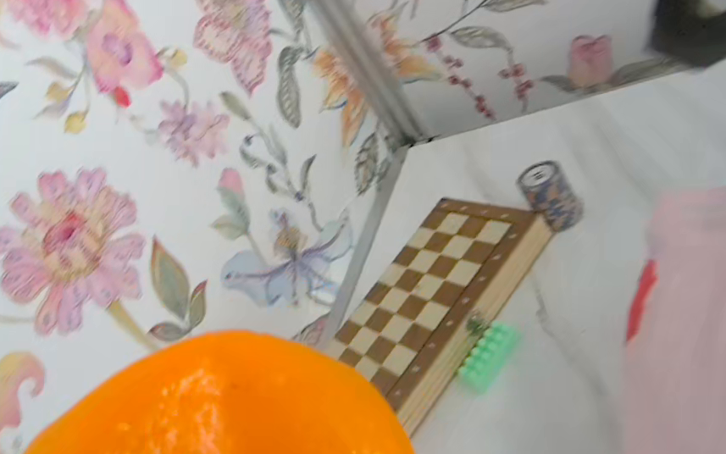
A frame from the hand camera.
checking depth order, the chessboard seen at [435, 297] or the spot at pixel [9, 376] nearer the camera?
the spot at pixel [9, 376]

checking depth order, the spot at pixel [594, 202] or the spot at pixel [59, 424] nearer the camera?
the spot at pixel [59, 424]

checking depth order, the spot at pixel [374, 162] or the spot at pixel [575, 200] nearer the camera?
the spot at pixel [575, 200]

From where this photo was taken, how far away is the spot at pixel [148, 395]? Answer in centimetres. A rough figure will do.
around 7 centimeters

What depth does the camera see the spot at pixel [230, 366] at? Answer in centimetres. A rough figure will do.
around 8 centimeters

